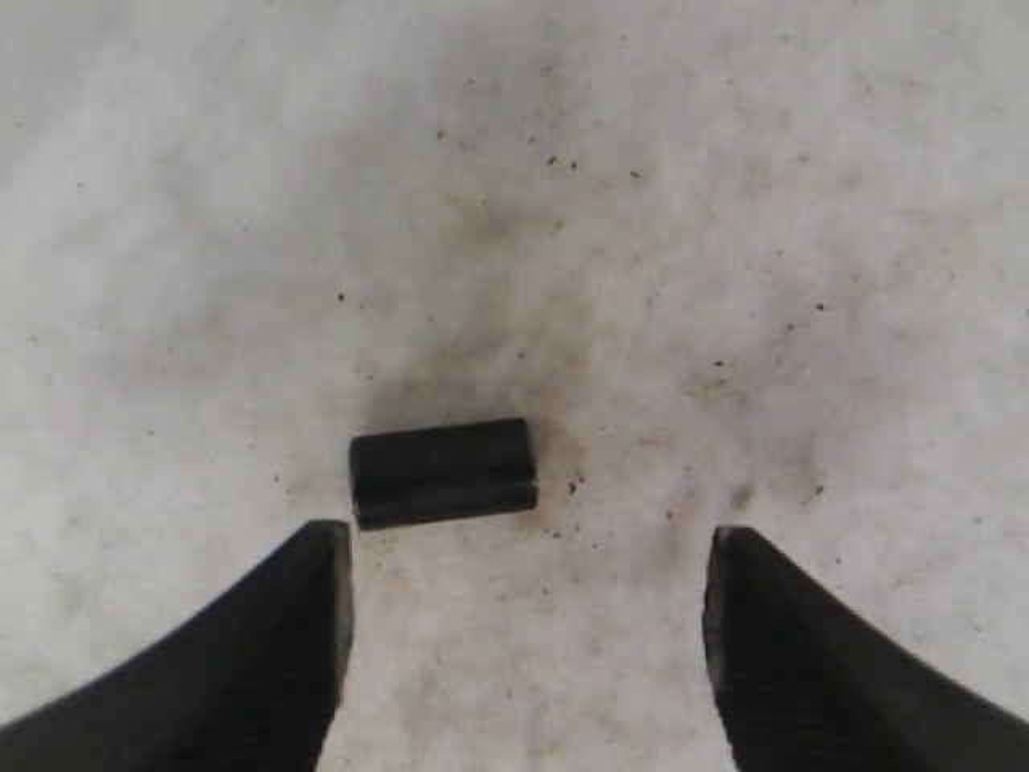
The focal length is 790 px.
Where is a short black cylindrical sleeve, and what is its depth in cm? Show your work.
Pixel: (442, 472)
Endpoints: (351, 485), (534, 463)
Apparent span = √((534 − 351)² + (485 − 463)²) = 184 px
True span ≈ 3.4 cm
Depth = focal length × true span / apparent span = 790 × 3.4 / 184 = 14.6 cm
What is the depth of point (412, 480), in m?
0.14
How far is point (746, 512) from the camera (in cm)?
16.7
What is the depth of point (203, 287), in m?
0.15
